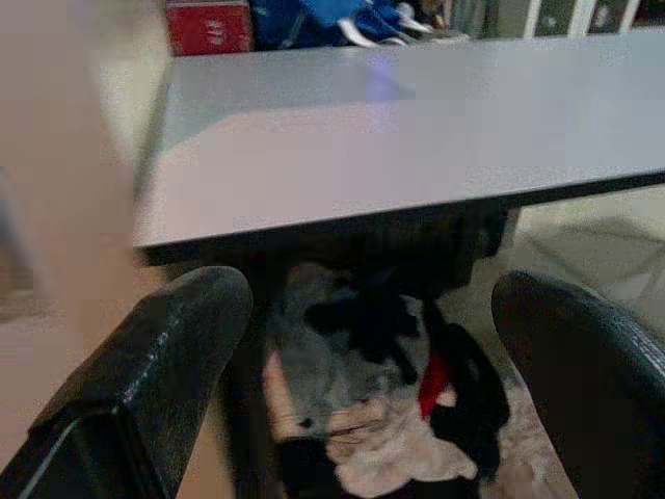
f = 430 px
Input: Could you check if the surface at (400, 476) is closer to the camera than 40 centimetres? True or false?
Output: False.
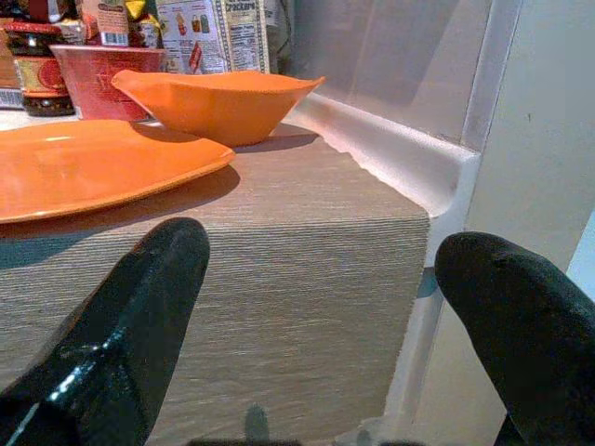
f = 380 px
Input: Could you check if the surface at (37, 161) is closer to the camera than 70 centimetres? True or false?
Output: True.
